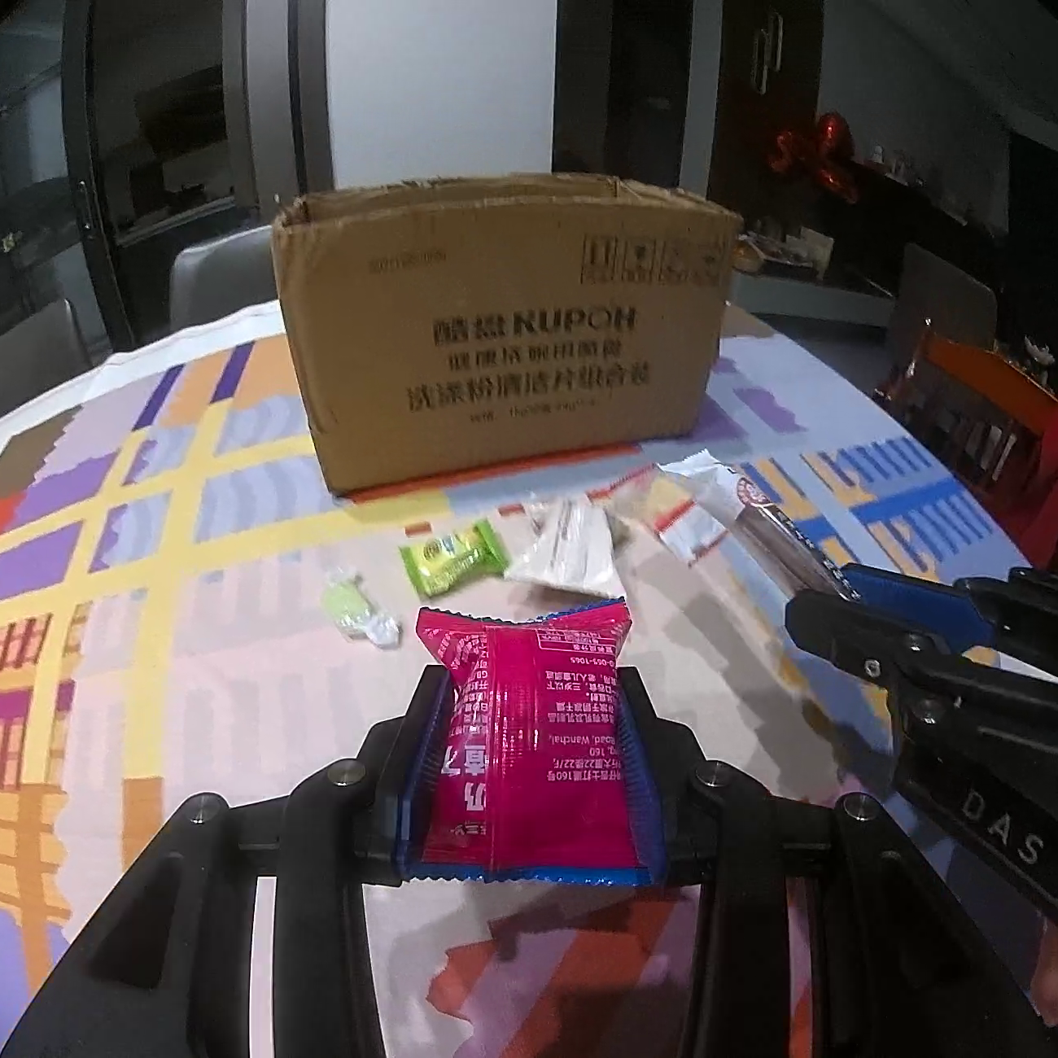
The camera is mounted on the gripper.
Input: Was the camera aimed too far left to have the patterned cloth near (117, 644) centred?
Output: no
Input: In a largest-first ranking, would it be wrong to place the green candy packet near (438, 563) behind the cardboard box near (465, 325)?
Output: no
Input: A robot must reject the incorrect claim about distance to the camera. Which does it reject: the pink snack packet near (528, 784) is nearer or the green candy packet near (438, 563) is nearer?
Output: the green candy packet is nearer
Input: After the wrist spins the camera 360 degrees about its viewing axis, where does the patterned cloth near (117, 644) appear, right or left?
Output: left
